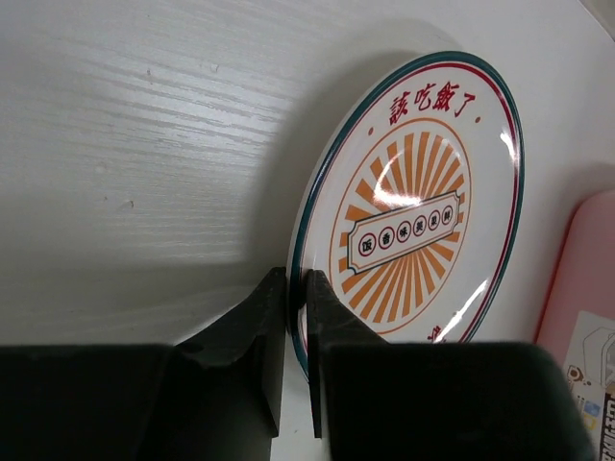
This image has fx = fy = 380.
> So how far is the point at (413,296) from the point at (258,199), in cm?
~11.5 centimeters
> Can you tell how far the point at (413,296) is from the camera, in cm?
~20.7 centimeters
> Which is the more faraway one, the point at (204,74) or the point at (258,199)?
the point at (258,199)
> The point at (227,192) closer than 6.5 centimeters to the lens?
no
